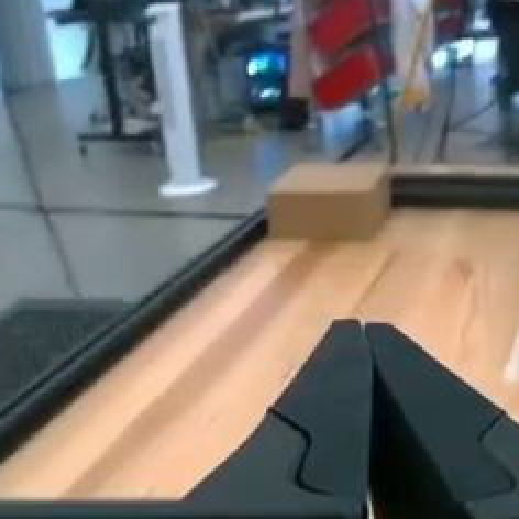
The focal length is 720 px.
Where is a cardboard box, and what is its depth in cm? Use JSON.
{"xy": [330, 196], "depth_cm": 69.7}
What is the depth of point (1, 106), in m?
5.041
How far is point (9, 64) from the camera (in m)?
4.937
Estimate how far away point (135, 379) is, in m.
0.485
